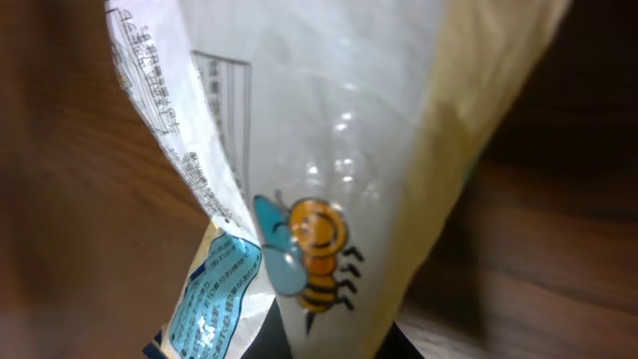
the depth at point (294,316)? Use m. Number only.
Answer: 0.068
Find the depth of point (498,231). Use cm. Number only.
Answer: 12.0
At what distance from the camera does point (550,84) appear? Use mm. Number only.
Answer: 106
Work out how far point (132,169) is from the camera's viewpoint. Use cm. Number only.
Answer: 24.8
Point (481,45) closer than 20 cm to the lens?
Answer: Yes
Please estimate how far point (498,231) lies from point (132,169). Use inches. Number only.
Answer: 9.7
